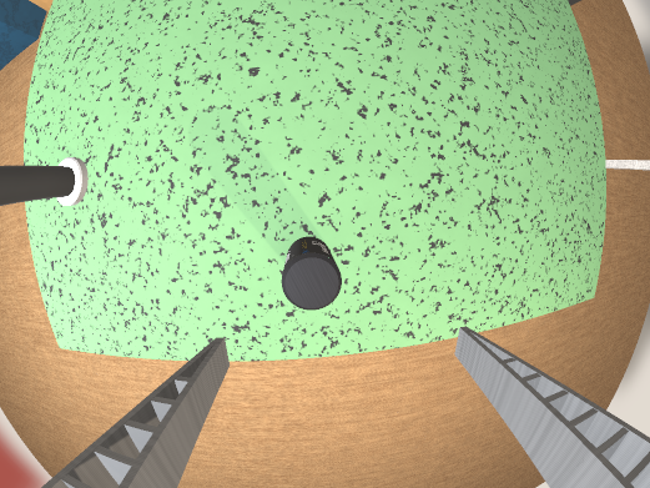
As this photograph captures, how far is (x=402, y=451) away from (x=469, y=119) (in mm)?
2128

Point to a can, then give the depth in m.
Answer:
[311, 275], 0.291 m

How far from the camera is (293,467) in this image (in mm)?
1521

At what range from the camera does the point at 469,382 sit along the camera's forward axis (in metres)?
1.493

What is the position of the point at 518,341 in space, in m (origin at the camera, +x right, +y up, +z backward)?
(1.331, -0.648, -1.475)

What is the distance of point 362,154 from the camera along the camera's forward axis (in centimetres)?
39.1

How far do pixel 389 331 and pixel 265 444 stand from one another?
1.632m

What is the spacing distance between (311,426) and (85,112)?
1806mm

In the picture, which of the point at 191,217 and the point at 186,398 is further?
the point at 191,217

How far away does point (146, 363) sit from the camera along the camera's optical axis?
50.43 inches

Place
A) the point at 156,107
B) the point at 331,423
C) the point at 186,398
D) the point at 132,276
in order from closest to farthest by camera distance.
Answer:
the point at 186,398 → the point at 156,107 → the point at 132,276 → the point at 331,423

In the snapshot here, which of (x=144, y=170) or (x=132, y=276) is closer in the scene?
(x=144, y=170)

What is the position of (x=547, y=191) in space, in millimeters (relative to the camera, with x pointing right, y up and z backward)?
(455, 113, -429)

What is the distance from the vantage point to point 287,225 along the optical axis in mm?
401

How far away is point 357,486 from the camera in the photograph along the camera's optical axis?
1632 millimetres

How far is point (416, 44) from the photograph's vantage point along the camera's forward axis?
362 mm

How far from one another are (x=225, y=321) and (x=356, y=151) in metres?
0.338

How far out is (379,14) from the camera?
1.138ft
